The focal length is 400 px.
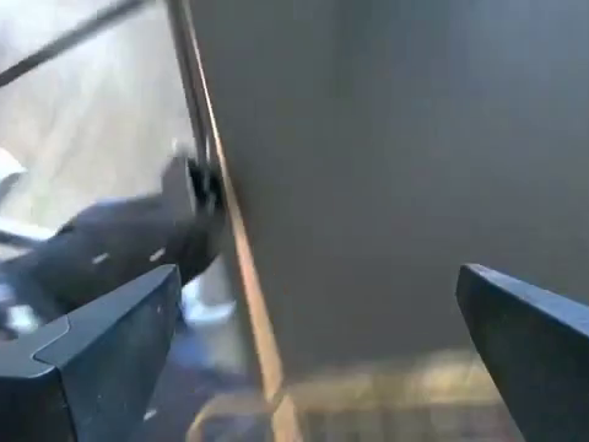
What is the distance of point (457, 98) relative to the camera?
0.927 feet

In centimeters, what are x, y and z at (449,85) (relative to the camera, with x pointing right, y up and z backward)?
(11.1, 9.7, -28.5)

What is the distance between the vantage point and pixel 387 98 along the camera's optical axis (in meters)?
0.301

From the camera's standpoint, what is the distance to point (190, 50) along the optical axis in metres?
0.369

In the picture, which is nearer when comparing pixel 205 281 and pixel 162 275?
pixel 162 275

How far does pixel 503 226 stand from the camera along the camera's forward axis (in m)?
0.270

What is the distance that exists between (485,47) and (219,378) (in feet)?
1.106

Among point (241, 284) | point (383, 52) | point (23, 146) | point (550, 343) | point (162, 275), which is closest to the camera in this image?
point (550, 343)

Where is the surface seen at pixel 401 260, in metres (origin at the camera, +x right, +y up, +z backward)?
(0.079, -0.029, -0.295)

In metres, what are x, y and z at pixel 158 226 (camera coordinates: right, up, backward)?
(-0.116, -0.005, -0.339)

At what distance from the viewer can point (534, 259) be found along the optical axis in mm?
262

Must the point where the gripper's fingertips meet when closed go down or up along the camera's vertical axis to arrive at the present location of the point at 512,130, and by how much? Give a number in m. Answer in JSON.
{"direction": "up", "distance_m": 0.080}

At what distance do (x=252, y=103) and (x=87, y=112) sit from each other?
1.886m

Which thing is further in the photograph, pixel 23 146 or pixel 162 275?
pixel 23 146

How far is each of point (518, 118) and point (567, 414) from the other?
0.244 meters

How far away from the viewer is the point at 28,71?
210.7 centimetres

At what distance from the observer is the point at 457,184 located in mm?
281

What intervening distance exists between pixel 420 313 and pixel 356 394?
8.1cm

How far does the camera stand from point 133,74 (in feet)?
5.802

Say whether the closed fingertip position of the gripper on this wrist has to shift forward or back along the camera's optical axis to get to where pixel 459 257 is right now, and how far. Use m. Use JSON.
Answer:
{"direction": "forward", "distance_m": 0.171}

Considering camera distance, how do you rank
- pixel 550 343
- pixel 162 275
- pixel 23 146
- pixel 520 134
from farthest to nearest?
pixel 23 146 → pixel 520 134 → pixel 162 275 → pixel 550 343

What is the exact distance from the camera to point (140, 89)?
1.751 metres

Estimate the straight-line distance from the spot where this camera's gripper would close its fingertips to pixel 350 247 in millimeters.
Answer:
203

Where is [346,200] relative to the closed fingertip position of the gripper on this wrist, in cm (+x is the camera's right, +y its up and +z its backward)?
(3.1, 3.5, -20.2)

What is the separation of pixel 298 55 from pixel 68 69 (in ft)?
6.902

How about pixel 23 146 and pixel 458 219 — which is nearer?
pixel 458 219

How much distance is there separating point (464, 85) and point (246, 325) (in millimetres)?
254
